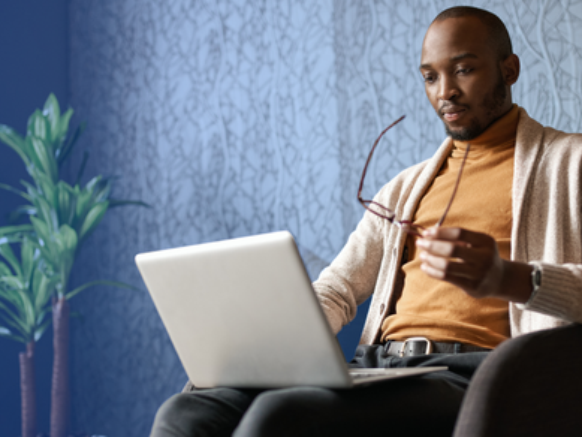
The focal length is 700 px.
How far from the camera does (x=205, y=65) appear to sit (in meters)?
3.08

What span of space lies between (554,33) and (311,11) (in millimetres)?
997

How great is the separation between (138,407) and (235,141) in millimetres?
1232

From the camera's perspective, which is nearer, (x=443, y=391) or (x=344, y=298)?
(x=443, y=391)

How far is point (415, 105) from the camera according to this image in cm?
248

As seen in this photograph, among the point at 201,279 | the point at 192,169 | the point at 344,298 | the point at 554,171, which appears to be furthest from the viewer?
the point at 192,169

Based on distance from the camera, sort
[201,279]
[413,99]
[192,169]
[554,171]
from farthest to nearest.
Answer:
[192,169], [413,99], [554,171], [201,279]

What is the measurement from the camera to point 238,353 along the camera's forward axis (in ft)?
3.35

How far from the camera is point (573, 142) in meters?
1.27

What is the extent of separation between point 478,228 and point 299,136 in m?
1.59

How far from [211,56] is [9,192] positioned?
105 cm

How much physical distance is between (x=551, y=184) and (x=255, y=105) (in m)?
1.85

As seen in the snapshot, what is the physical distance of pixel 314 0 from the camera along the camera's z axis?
280cm

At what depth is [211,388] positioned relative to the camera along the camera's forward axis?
3.72 ft

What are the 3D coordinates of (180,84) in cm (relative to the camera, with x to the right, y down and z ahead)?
(-49, -59, 315)

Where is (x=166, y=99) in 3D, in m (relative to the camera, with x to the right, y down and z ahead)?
(-0.55, -0.53, 3.18)

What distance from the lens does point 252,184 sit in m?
2.92

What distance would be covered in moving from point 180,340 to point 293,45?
1.97 meters

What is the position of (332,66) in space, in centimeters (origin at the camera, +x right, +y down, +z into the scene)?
(16, -59, 273)

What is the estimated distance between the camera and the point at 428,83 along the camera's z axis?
1.42m

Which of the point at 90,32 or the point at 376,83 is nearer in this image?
the point at 376,83

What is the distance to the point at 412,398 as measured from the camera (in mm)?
964
